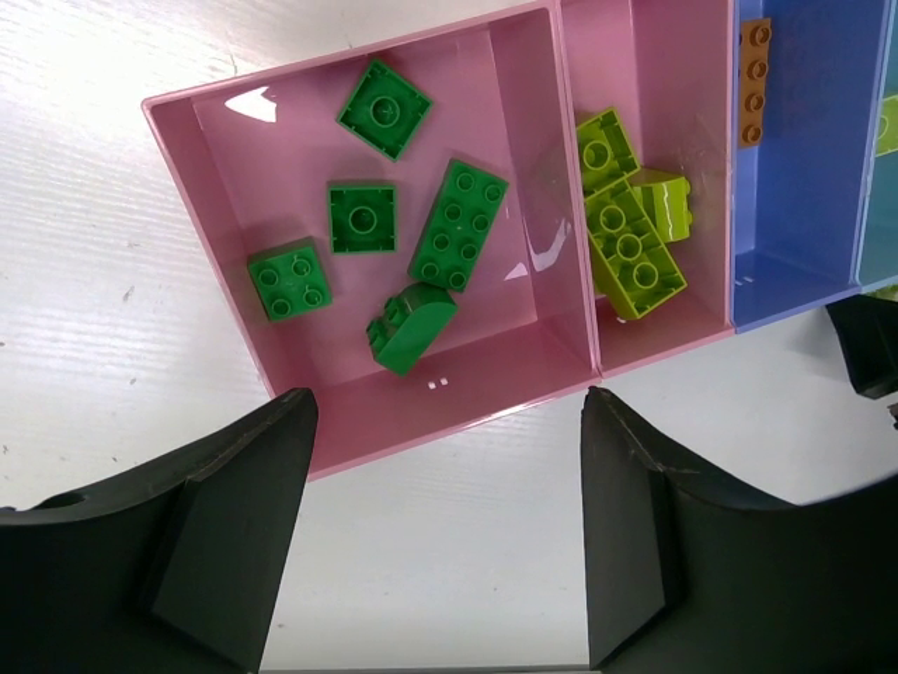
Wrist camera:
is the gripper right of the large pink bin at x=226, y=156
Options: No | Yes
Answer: Yes
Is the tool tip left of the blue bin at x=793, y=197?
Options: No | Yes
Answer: Yes
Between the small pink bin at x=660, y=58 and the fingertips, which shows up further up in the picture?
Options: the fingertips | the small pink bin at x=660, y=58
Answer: the small pink bin at x=660, y=58
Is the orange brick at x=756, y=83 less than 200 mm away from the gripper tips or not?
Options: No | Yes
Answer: No
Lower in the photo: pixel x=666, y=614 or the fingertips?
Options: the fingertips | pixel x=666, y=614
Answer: pixel x=666, y=614
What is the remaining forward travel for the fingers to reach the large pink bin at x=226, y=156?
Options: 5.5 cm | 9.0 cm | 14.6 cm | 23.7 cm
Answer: 14.6 cm
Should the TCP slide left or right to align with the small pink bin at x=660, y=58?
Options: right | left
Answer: right
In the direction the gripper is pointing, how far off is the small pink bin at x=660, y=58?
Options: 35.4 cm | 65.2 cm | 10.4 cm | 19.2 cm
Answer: 19.2 cm
